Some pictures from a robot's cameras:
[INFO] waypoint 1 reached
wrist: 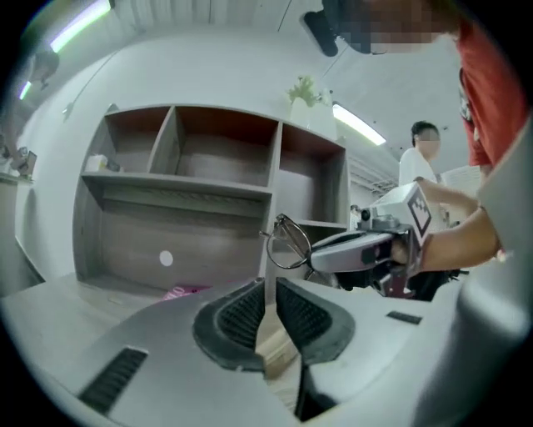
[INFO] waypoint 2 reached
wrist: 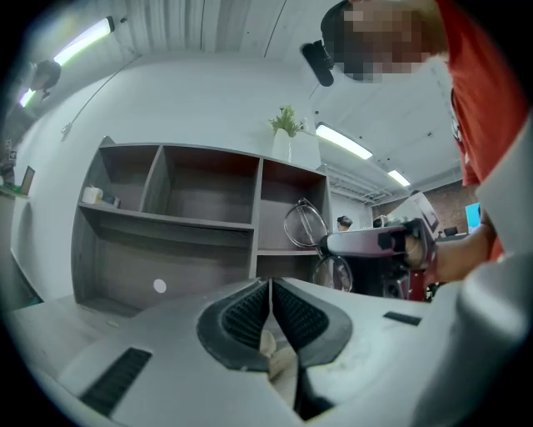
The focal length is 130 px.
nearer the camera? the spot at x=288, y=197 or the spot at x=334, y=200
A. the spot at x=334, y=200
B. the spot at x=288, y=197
B. the spot at x=288, y=197
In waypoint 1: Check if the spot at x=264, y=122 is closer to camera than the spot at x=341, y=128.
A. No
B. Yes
B. Yes
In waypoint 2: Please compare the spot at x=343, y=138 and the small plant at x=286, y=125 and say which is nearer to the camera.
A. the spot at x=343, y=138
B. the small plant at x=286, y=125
B. the small plant at x=286, y=125
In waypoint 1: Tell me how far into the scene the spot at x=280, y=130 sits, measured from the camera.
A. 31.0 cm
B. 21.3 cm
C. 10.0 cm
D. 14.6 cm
A. 31.0 cm
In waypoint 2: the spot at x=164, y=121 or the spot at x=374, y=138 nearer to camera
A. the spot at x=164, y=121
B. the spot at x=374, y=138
A. the spot at x=164, y=121
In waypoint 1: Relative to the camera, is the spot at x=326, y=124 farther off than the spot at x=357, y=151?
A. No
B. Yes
A. No
